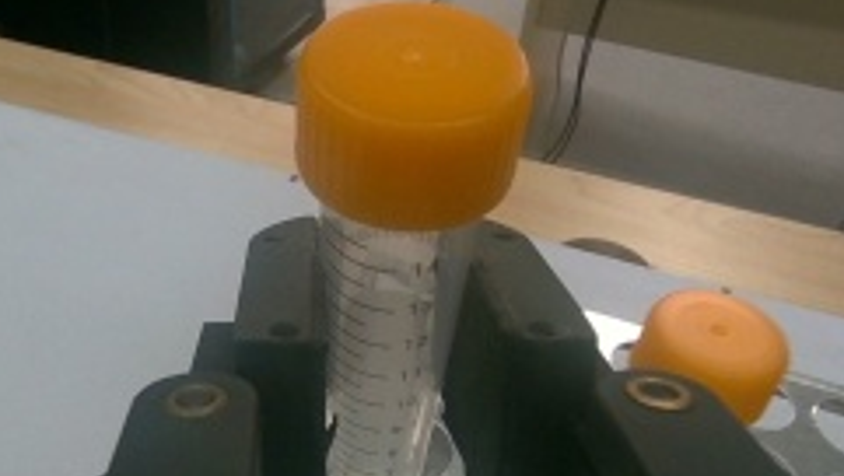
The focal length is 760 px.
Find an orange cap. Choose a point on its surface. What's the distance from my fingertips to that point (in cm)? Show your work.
Where the fingertips would meet: at (388, 334), depth ~ 11.2 cm
Orange cap: at (414, 75), depth ~ 5.9 cm
Forward = object depth - fingertip depth = 5.9 - 11.2 = -5.3 cm
Right of the fingertips ~ -0.2 cm
Down from the fingertips ~ -2.3 cm
Total distance = sqrt(forward**2 + right**2 + down**2) = sqrt((-5.3)**2 + (-0.2)**2 + (-2.3)**2) = 5.8 cm
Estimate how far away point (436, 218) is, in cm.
6.2
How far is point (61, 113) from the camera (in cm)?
45.5
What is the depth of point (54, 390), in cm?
26.9
